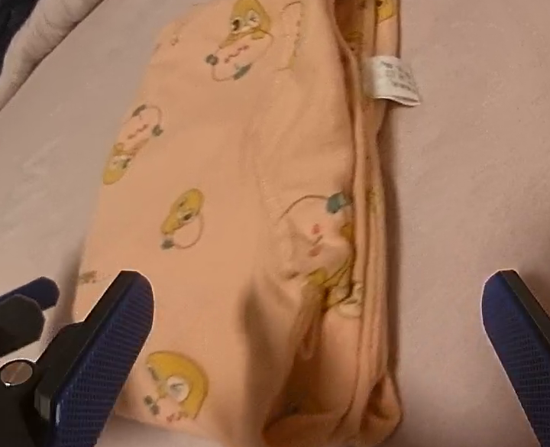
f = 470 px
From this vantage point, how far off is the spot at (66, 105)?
It's 15.8 in away.
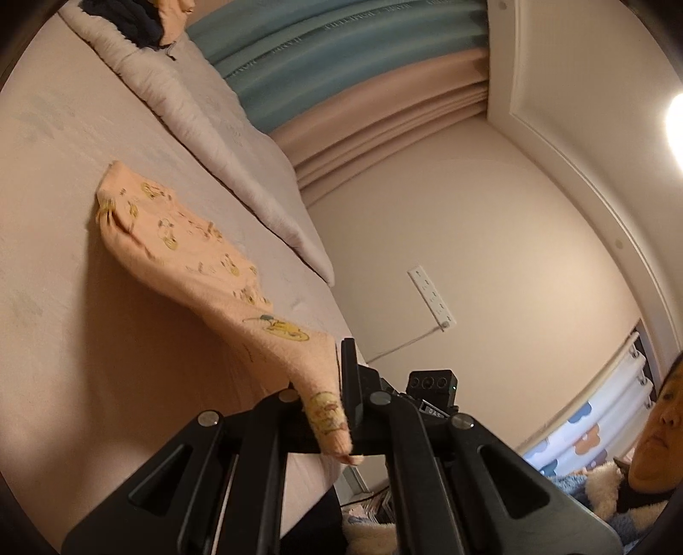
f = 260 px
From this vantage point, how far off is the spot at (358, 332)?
It's 59.6 in away.
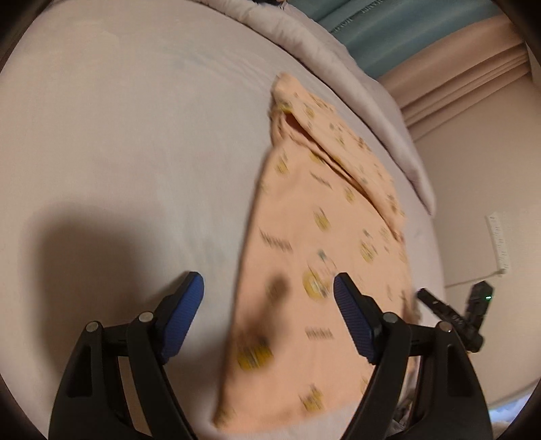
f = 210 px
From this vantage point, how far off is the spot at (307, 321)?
It's 6.3 in away.
